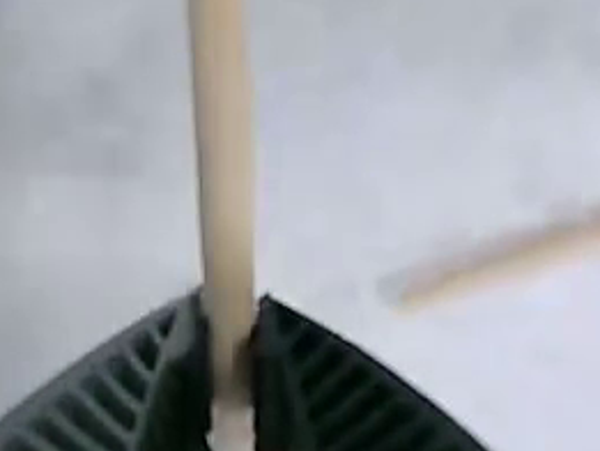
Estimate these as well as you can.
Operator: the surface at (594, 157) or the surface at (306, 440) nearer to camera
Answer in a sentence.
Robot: The surface at (306, 440) is nearer the lens.
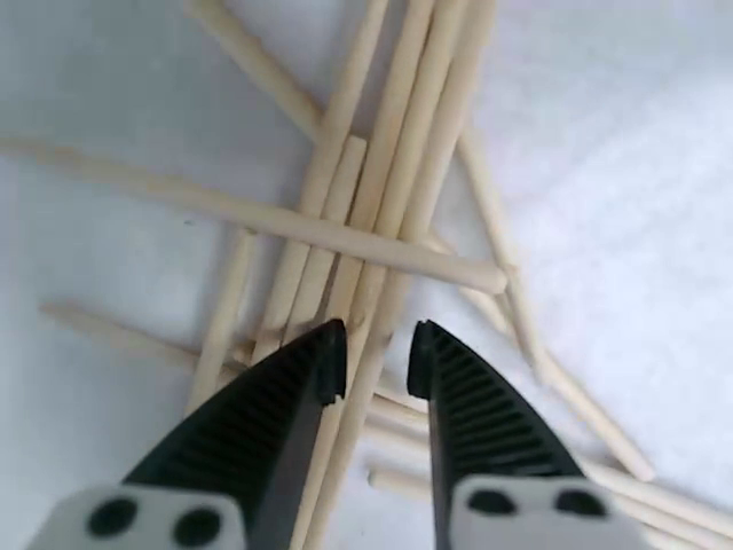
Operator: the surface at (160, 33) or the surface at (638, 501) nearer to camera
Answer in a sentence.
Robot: The surface at (160, 33) is nearer the lens.
